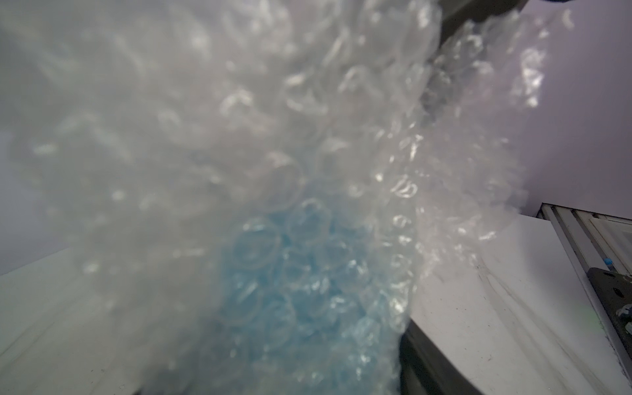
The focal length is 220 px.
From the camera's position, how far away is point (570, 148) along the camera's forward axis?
0.44 metres

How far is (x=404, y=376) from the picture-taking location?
0.07 meters

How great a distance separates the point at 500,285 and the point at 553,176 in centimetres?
33.9

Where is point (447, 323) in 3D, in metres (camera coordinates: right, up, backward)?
(0.156, -0.139, -0.254)

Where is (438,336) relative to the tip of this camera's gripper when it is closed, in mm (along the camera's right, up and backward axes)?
(138, -95, -147)

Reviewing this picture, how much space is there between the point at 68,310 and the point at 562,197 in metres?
0.88

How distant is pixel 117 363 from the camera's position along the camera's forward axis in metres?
0.22

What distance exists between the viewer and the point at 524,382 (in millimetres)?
203

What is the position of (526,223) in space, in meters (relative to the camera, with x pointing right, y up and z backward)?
(0.411, -0.053, -0.425)

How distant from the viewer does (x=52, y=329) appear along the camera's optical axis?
0.26 meters

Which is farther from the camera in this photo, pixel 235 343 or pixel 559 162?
pixel 559 162

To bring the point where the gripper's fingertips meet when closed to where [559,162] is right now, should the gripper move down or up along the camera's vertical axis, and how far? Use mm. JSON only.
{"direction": "up", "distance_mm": 113}

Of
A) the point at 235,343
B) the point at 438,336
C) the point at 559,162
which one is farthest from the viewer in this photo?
the point at 559,162

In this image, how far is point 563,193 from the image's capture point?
0.47 m

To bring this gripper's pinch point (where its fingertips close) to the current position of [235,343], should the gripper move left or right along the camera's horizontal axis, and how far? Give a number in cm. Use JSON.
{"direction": "left", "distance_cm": 2.4}

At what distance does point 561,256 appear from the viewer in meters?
0.34

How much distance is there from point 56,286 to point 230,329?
410mm

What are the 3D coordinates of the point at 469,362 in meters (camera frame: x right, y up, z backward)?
(0.156, -0.156, -0.218)

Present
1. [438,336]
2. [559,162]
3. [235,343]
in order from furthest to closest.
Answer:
[559,162]
[438,336]
[235,343]

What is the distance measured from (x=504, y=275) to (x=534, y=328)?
79 mm

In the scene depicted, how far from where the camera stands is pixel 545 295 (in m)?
0.28

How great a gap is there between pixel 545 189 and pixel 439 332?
1.505 ft

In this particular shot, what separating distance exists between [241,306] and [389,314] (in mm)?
49

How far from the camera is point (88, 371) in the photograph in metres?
0.22
